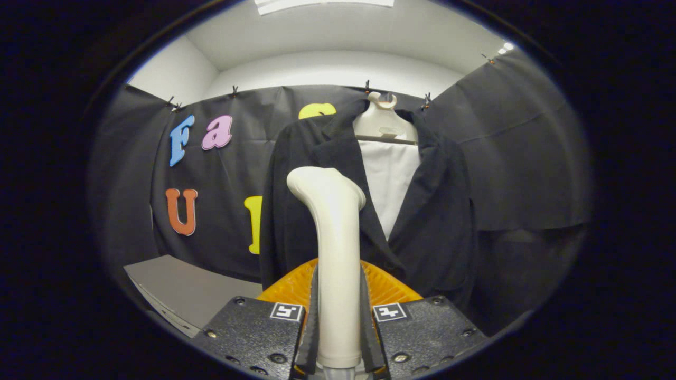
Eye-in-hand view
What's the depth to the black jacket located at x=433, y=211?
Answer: 26.0 centimeters
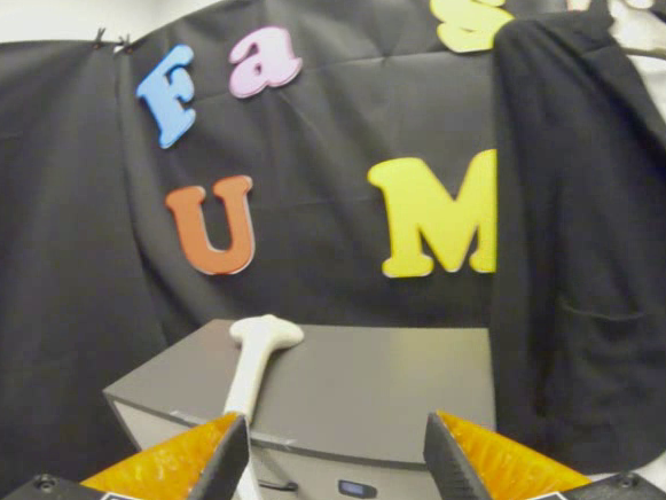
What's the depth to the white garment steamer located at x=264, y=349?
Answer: 48.1 centimeters
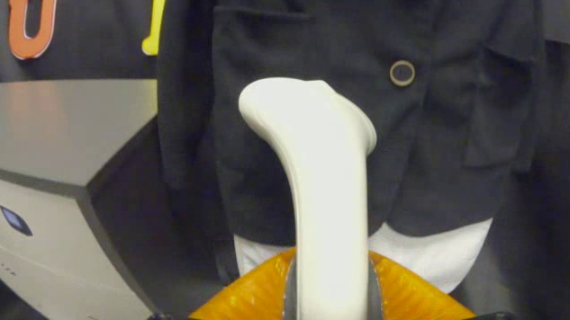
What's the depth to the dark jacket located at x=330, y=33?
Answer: 21.0 centimeters
